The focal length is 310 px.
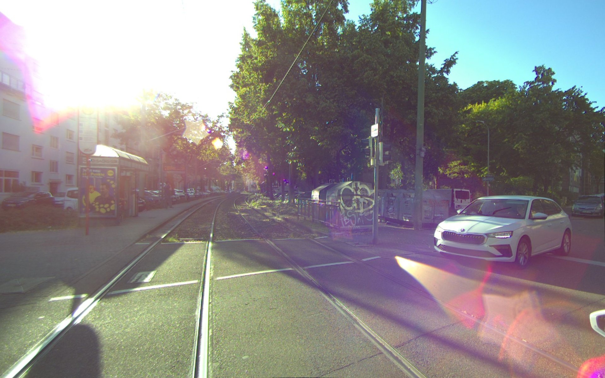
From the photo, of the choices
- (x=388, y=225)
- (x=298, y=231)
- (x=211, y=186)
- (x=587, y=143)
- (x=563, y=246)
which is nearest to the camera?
(x=563, y=246)

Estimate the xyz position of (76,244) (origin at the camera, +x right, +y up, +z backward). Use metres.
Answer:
(-5.62, -1.25, -7.63)

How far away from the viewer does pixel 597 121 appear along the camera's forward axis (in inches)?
1182

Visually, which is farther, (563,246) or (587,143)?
(587,143)

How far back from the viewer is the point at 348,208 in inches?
464

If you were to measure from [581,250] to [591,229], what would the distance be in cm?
522

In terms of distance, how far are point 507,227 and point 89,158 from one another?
13.4 meters

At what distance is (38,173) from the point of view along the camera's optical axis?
34.3m

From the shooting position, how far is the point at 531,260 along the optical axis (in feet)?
20.9

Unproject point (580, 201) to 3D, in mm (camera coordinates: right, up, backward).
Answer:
(20788, -728, -23425)

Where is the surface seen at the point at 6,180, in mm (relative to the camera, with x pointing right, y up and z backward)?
(-28375, 1024, -29545)

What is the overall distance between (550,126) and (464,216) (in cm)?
3388

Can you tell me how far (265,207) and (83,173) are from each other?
574 inches

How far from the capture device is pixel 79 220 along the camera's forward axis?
37.9ft

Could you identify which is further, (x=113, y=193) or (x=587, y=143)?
(x=587, y=143)

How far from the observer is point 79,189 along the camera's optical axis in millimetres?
11473

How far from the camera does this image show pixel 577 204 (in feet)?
77.5

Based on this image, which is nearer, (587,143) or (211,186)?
(587,143)

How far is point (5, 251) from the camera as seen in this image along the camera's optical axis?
6.99m

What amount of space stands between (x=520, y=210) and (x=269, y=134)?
26.8m

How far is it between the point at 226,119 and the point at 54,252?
23.2m

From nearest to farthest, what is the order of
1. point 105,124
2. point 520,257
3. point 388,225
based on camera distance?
1. point 520,257
2. point 388,225
3. point 105,124

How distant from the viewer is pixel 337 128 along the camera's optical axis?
16177 mm
